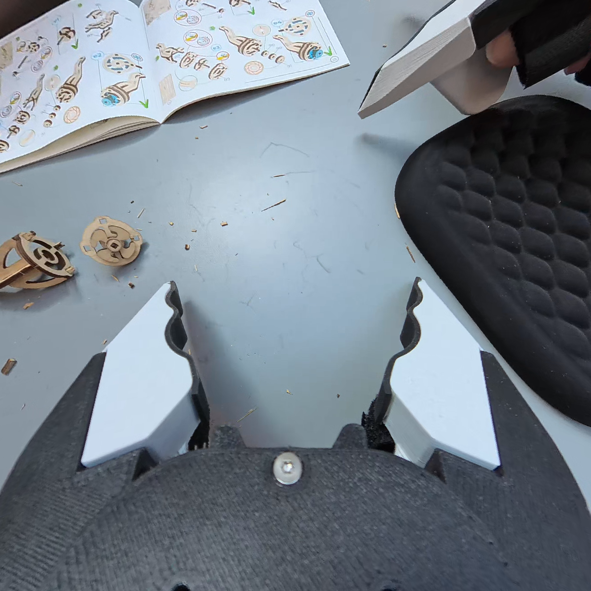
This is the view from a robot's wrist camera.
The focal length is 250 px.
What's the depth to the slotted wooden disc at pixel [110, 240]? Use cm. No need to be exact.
Estimated at 15 centimetres.
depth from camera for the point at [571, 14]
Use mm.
It's about 106 millimetres away.
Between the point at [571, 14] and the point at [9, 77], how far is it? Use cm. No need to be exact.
It's about 38 centimetres.
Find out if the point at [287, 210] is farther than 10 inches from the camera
no
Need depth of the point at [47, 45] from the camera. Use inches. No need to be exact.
Maybe 8 inches.
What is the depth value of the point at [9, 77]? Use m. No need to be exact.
About 0.21 metres from the camera.
